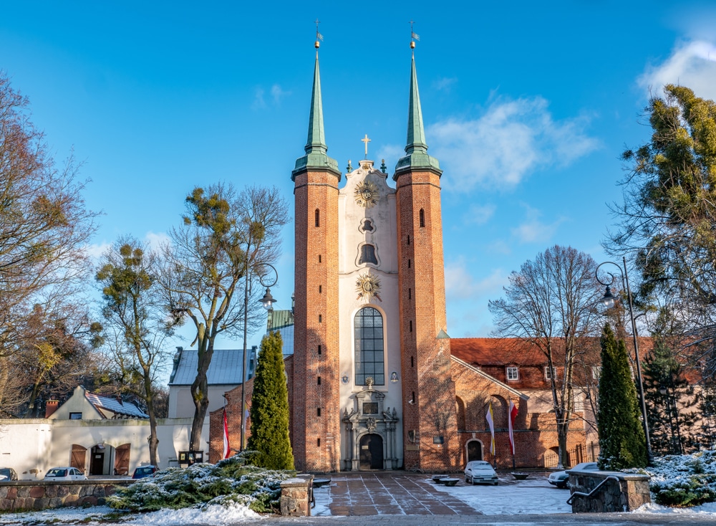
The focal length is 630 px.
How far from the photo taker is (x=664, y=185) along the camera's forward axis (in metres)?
20.7

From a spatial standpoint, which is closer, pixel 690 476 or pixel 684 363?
pixel 690 476

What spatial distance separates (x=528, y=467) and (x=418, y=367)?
9210 mm

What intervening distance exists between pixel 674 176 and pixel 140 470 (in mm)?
23914

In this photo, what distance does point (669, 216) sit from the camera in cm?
2031

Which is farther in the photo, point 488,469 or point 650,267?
point 488,469

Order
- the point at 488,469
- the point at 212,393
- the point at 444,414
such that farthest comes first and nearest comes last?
the point at 212,393, the point at 444,414, the point at 488,469

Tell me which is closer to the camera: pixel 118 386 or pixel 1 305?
pixel 1 305

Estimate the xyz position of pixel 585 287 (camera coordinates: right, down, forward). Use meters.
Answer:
(12.75, 1.39, 35.56)

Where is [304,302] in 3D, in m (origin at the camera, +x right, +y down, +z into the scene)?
(-3.00, 2.23, 35.59)

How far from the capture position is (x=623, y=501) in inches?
590

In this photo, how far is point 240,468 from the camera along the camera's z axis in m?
16.6

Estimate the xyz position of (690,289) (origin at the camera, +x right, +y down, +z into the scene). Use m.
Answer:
(9.97, 0.80, 19.00)

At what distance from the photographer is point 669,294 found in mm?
19844

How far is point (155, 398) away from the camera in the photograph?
70625 millimetres

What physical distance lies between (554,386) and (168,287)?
2182cm

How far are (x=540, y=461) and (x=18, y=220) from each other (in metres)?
31.2

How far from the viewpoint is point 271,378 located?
1942 centimetres

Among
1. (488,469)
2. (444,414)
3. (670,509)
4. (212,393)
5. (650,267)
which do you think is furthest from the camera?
(212,393)

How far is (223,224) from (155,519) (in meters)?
18.5

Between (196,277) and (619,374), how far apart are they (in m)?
19.8

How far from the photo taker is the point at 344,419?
35.1 meters

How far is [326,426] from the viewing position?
111ft
